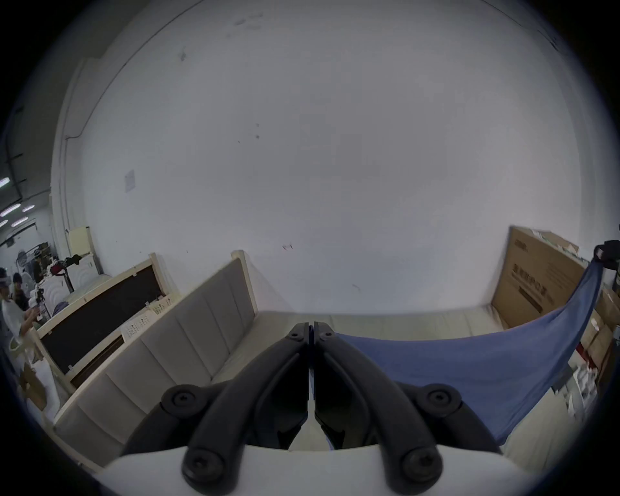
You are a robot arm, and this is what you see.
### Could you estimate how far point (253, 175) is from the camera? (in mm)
812 millimetres from the camera.

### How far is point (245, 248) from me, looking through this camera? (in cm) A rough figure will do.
It's about 95 centimetres away.

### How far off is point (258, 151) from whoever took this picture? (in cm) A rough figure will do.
Looks like 77 centimetres.

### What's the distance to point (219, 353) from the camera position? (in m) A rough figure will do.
Somewhere near 0.65 metres.

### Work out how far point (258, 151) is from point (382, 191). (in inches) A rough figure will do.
My estimate is 23 inches.

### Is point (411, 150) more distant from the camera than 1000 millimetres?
No

